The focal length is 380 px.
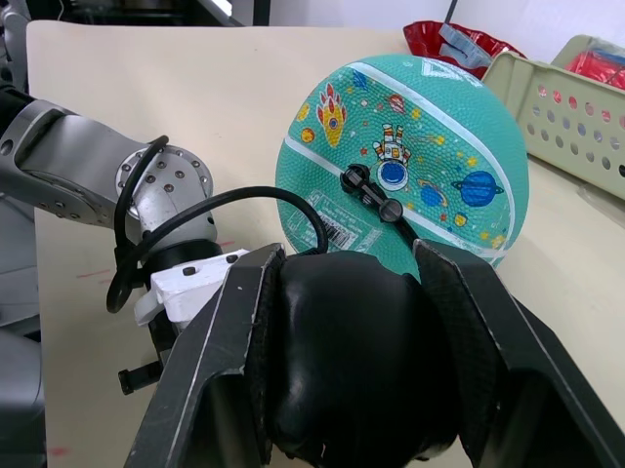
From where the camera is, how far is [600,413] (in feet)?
0.178

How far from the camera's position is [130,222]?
0.227 m

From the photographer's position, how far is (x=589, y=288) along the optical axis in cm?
33.5

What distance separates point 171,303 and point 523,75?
46.7 cm

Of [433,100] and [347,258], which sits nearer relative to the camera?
[347,258]

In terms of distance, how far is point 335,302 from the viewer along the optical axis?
0.248ft

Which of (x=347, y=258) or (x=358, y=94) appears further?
(x=358, y=94)

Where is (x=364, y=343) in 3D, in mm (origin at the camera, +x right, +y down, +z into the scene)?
(9, 21, 71)

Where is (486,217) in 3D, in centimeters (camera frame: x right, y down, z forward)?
(9.7, -0.7, 21.3)

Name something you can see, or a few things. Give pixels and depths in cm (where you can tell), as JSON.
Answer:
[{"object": "black T-handle", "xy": [352, 361], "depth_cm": 6.9}, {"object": "needle", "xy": [377, 200]}, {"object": "ball", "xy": [410, 145], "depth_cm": 21.8}]

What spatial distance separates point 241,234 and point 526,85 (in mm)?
376

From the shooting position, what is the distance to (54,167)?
0.213 m

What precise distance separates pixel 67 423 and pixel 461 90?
0.295 m

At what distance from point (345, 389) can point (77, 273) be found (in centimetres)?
29.0

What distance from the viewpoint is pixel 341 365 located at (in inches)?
2.70

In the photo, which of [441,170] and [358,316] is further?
[441,170]

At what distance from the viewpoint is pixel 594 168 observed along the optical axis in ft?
1.396

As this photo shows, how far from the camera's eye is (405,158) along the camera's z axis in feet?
0.728
